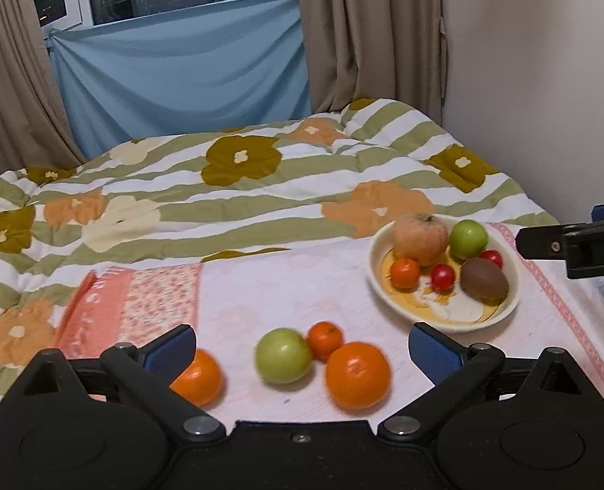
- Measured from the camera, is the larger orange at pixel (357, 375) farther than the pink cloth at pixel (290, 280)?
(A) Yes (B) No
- (B) No
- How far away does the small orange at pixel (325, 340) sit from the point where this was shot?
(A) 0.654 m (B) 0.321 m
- (B) 0.321 m
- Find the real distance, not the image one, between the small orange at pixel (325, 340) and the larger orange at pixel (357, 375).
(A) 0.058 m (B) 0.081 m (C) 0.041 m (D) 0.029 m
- (A) 0.058 m
